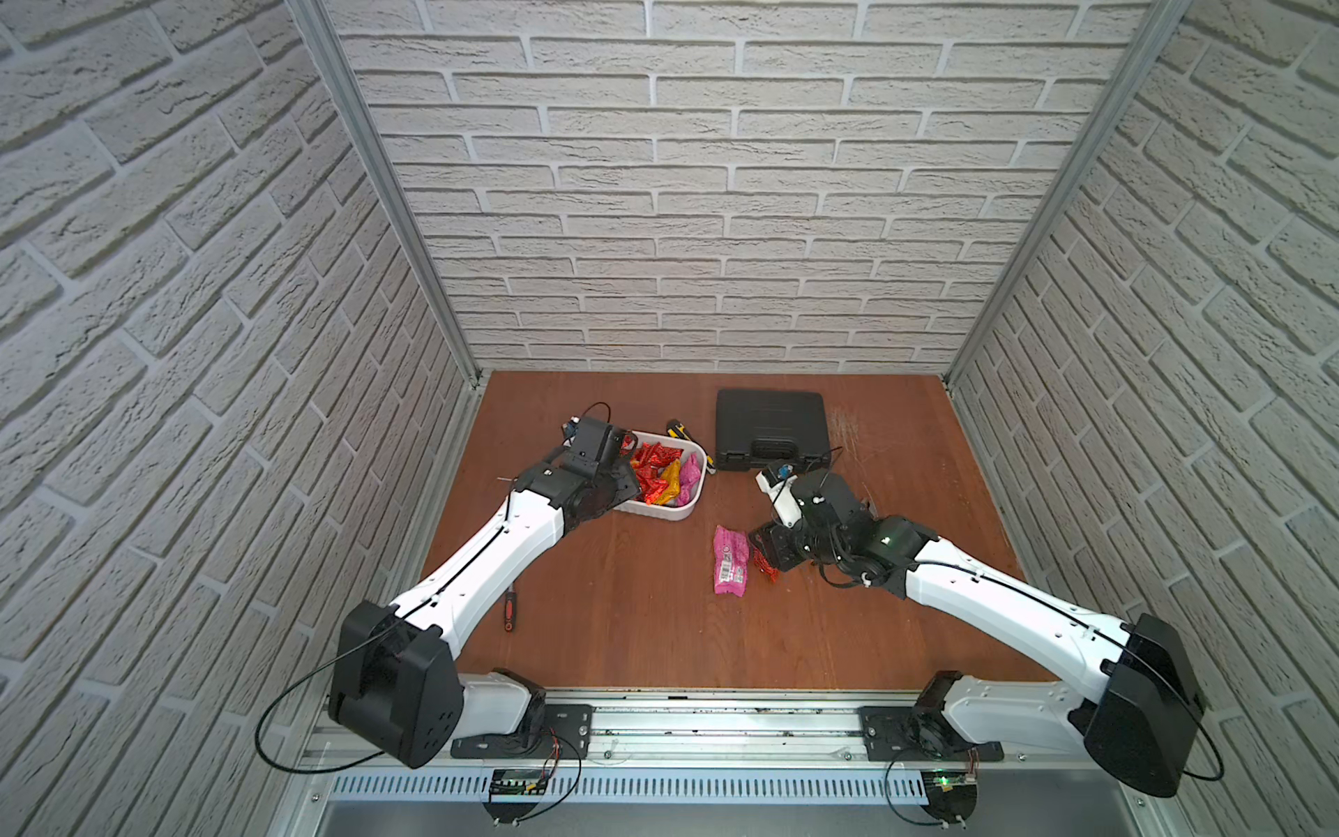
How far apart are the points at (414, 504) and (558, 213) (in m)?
0.653
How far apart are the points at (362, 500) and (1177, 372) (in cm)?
125.1
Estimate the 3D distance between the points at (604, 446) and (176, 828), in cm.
62.0
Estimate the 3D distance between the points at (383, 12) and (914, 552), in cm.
101.4
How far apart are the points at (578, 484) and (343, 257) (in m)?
0.576
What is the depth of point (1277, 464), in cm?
57.5
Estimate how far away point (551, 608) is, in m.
0.875
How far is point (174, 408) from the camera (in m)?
0.533
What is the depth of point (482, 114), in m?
0.813
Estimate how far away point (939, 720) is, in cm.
65.0
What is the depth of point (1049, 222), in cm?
92.6
